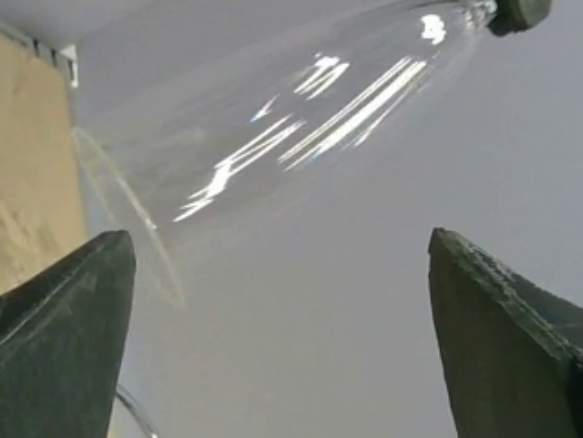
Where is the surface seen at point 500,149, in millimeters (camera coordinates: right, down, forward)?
(184, -61, 629)

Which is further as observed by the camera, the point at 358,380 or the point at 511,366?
the point at 358,380

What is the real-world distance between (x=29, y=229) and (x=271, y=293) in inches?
9.26

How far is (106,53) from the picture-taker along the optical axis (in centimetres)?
84.2

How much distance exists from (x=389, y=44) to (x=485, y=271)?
104 mm

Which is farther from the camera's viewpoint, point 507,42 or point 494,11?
point 507,42

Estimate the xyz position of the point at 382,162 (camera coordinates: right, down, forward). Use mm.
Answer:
(85, -54, 674)

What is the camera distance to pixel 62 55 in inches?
33.41

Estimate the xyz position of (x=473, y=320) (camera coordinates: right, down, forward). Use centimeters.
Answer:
(2.9, 1.6, 11.7)

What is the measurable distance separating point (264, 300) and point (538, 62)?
335 millimetres

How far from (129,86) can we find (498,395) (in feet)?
2.511

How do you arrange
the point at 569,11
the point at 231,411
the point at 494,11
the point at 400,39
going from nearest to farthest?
the point at 400,39 → the point at 494,11 → the point at 569,11 → the point at 231,411

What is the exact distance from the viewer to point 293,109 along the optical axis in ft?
0.627

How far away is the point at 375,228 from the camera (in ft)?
2.178

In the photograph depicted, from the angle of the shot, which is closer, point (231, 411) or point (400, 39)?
point (400, 39)

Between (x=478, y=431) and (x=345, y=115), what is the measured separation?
0.103 meters

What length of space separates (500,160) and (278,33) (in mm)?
275

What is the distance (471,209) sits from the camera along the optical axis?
630mm

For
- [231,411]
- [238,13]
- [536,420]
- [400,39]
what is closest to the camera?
[536,420]

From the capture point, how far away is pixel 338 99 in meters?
0.196

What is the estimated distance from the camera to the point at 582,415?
0.075 metres

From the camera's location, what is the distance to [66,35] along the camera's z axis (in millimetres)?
852

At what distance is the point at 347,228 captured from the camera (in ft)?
2.212
